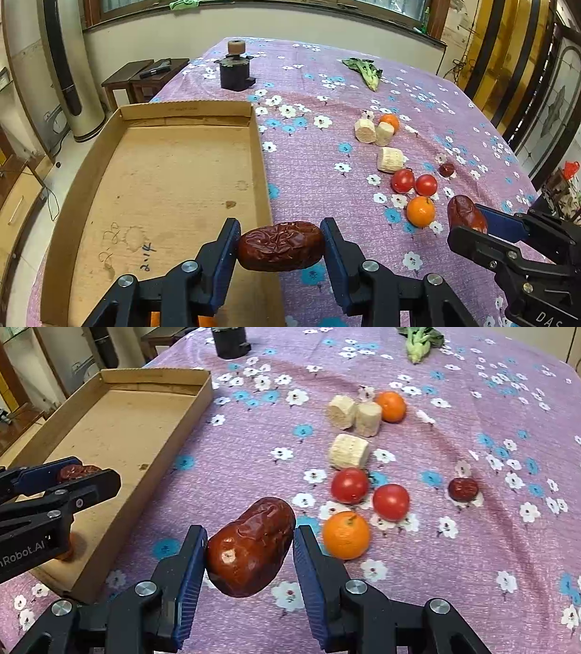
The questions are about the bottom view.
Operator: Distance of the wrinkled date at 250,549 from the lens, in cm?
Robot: roughly 10.6 cm
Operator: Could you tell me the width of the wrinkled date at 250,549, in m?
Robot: roughly 0.030 m
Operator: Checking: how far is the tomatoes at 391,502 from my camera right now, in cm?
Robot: roughly 20.3 cm
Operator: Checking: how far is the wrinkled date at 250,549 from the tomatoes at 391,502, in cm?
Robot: roughly 14.6 cm
